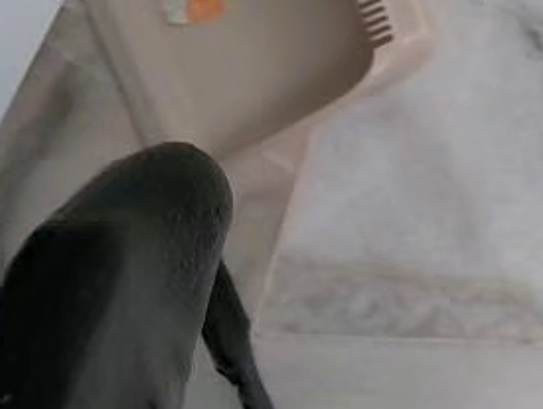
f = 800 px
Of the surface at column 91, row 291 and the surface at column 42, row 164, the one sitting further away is the surface at column 42, row 164.
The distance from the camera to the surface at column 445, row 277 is 61 cm.
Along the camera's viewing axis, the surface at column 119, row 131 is 63 cm out.
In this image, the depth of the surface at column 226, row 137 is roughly 61 cm.
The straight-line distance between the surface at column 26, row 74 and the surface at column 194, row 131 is 14 cm.
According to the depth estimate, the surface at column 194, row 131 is 62 cm from the camera.
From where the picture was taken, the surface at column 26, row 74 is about 64 cm away.
